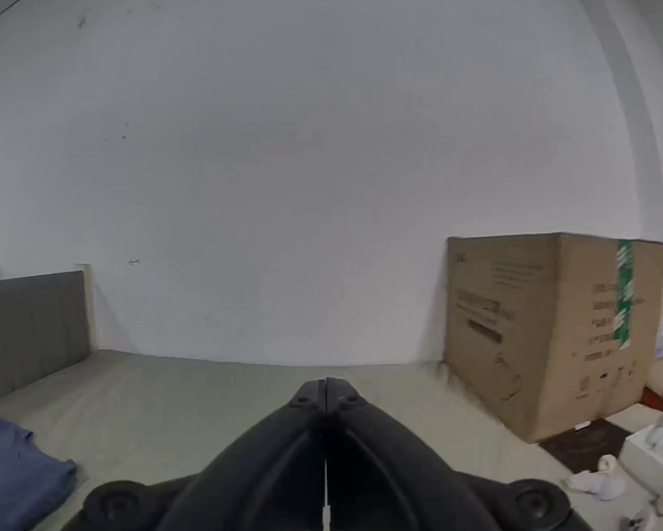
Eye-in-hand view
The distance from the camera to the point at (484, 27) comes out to 102.1 centimetres.
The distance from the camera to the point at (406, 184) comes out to 107.5 centimetres.
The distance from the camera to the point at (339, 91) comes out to 104.1 centimetres.
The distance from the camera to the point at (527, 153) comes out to 106.4 centimetres.
